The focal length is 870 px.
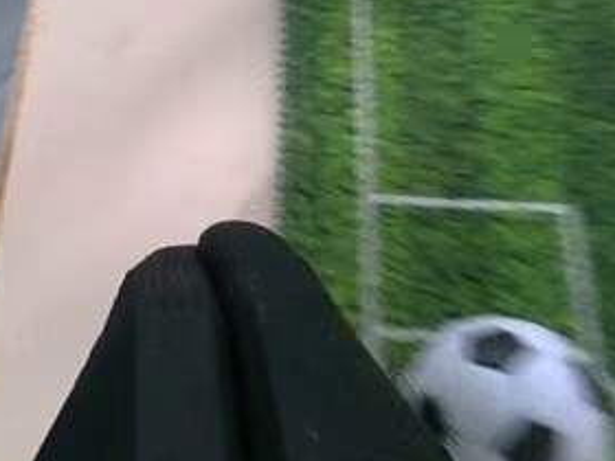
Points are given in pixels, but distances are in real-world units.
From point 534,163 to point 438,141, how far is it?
15mm

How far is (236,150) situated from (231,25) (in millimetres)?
25

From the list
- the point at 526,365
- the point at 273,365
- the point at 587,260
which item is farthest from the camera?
the point at 587,260

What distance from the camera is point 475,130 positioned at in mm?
144

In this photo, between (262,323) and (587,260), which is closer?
(262,323)

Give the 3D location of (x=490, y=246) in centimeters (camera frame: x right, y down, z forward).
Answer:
(2.7, 0.2, 13.5)

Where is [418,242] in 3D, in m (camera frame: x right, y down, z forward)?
(0.016, 0.002, 0.134)

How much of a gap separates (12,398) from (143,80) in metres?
0.06

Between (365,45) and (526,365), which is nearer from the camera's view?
(526,365)

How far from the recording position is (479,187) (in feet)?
0.46

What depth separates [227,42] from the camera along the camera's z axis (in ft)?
0.48

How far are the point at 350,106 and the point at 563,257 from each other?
0.04m

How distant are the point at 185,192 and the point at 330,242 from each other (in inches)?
0.91

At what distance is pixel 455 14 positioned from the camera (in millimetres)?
155

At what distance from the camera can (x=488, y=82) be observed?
149 mm

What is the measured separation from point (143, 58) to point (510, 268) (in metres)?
0.07

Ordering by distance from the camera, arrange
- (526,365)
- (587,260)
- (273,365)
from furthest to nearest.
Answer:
1. (587,260)
2. (526,365)
3. (273,365)

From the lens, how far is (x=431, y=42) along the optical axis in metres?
0.15

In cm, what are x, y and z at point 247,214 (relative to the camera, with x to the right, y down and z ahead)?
(-0.9, -0.3, 13.1)

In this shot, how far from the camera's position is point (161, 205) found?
130 mm

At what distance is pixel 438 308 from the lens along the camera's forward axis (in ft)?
0.42

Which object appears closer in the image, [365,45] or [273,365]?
[273,365]

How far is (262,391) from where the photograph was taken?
6.8cm
